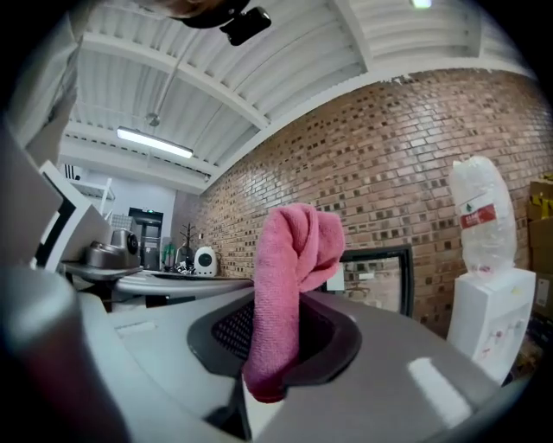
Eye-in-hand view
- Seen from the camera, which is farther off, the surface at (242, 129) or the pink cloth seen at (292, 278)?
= surface at (242, 129)
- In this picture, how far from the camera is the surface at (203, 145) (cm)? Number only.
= 197.4
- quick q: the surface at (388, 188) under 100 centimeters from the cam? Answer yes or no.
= yes
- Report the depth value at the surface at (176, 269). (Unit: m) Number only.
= 1.417
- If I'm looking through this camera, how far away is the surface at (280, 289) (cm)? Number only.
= 7.4
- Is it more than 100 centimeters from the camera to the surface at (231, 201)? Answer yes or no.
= yes
